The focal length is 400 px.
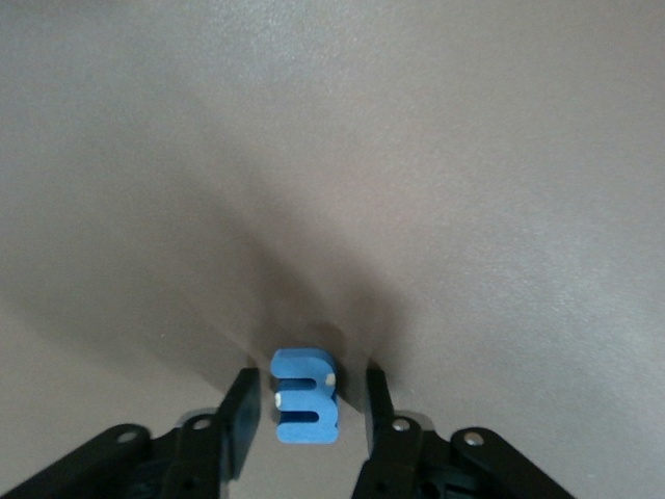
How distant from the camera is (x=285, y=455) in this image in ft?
0.542

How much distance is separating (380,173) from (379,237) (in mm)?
22

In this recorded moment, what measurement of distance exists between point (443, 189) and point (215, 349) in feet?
0.342

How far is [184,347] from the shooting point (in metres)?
0.157

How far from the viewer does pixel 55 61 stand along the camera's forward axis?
0.137 metres

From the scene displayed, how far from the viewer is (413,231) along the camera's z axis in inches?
5.58

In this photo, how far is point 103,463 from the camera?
0.097 metres

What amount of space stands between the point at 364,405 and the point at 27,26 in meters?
0.180

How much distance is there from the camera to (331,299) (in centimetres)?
14.9

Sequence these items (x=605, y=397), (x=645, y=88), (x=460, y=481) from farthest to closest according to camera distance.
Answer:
(x=605, y=397) → (x=645, y=88) → (x=460, y=481)

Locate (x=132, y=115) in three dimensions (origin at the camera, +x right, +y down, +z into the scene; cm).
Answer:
(-7.1, -4.8, 13.9)

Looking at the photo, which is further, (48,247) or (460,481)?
(48,247)

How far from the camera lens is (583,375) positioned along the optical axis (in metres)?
0.150

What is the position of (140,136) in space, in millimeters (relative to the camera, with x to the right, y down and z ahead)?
(-69, -41, 141)

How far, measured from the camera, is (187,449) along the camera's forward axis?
4.01 inches

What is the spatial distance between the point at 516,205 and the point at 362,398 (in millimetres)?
92

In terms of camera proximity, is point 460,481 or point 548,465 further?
point 548,465

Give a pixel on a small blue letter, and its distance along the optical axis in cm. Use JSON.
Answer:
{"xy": [304, 396], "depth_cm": 14.8}
